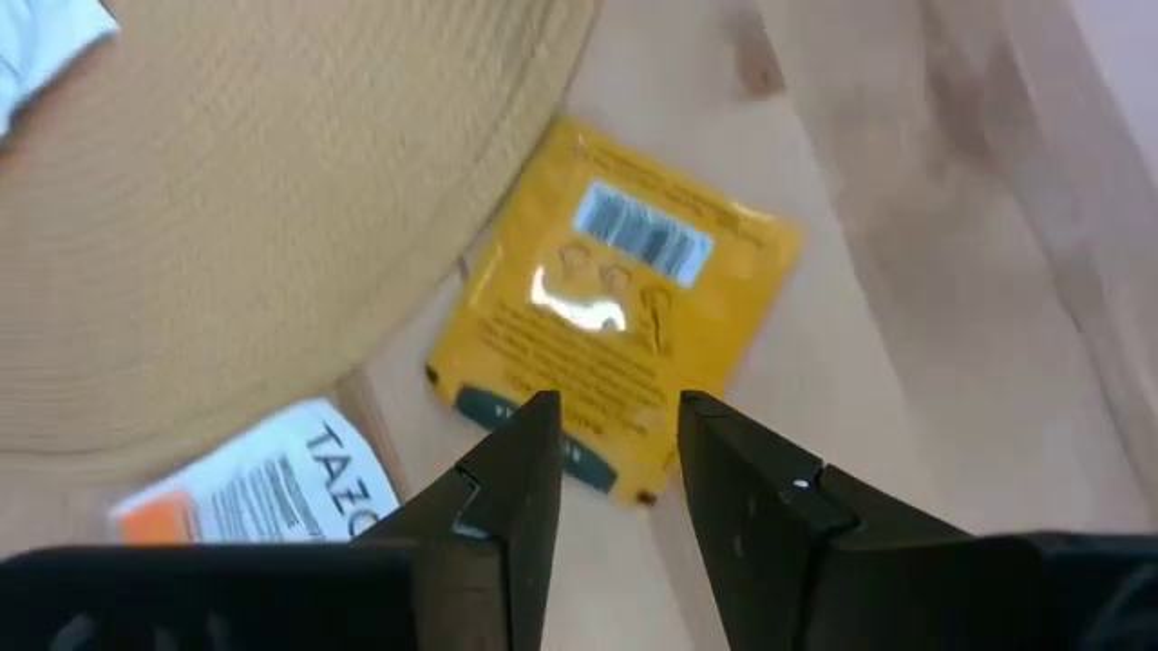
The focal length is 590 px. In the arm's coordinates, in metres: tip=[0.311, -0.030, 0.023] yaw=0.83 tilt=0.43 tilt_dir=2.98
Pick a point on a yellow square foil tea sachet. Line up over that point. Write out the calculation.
Yellow square foil tea sachet: pixel (614, 339)
Where the gripper would land: (651, 404)
Error right in the picture ~ -0.009 m
Error up in the picture ~ 0.015 m
Picture right, in the arm's axes = (cos(yaw), sin(yaw)) = (cos(0.83), sin(0.83)) = (0.675, 0.738)
Picture up, in the arm's axes = (-sin(yaw), cos(yaw)) = (-0.738, 0.675)
Move = error right * picture right + error up * picture up = -0.009 * (0.675, 0.738) + 0.015 * (-0.738, 0.675) = (-0.017, 0.003) m
Target = tip + move = (0.311, -0.030) + (-0.017, 0.003) = (0.294, -0.027) m
Length of the move = sqrt((-0.017)**2 + 0.003**2) = 0.017 m
Lined up before the move (within 0.02 m)? 0.017 < 0.02, so yes
